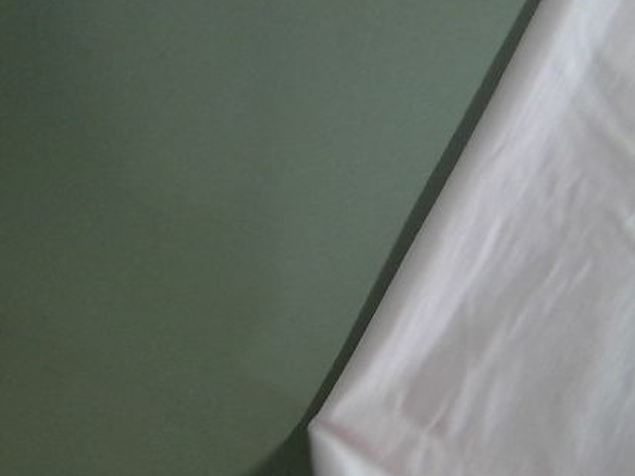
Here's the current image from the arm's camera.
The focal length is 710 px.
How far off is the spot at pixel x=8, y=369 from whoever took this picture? It's 23.3 cm away.
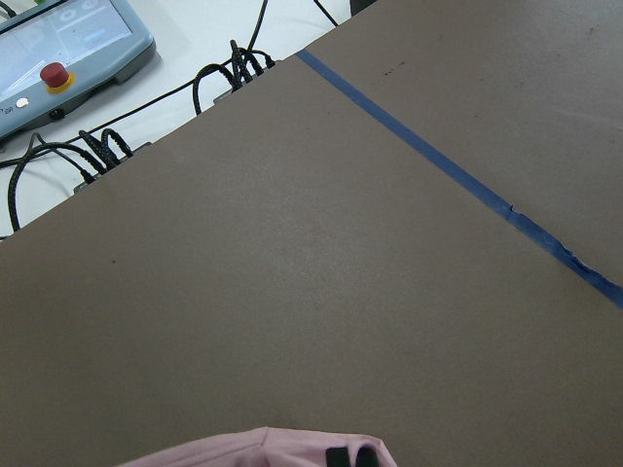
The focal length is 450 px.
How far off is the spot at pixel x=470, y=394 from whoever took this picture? It's 22.7 cm away.
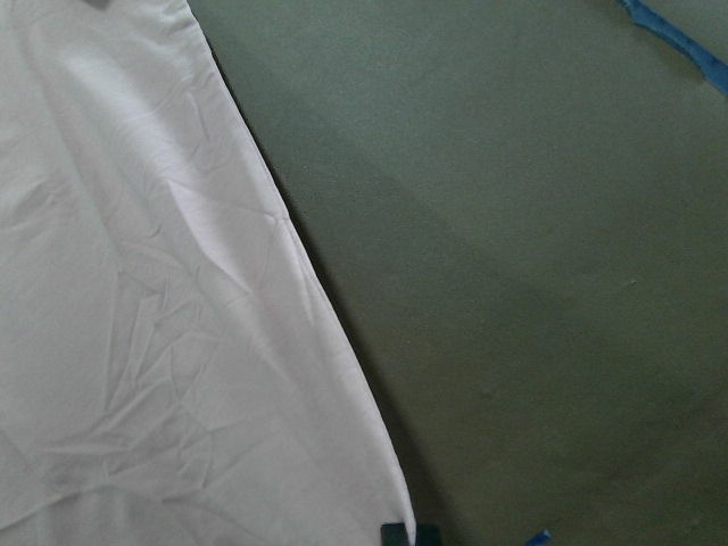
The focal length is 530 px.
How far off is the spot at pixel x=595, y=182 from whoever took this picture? It's 23.0 cm away.
